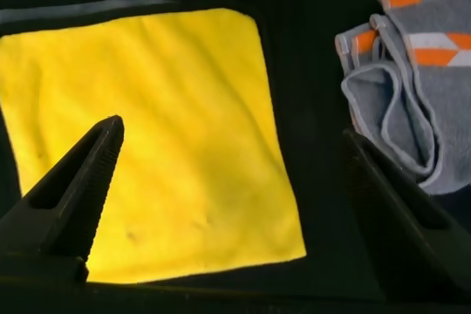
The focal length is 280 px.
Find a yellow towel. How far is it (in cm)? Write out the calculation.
Pixel: (167, 70)
Edge pixels: (126, 17), (166, 277)
Size in pixels = √((166 - 126)² + (277 - 17)²) = 263 px
Actual size ≈ 26.5 cm
Distance from the camera = focal length × actual size / size in pixels = 280 × 26.5 / 263 = 28.2 cm
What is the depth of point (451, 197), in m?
0.30
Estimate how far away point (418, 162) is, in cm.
25.3
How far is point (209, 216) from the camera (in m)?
0.29
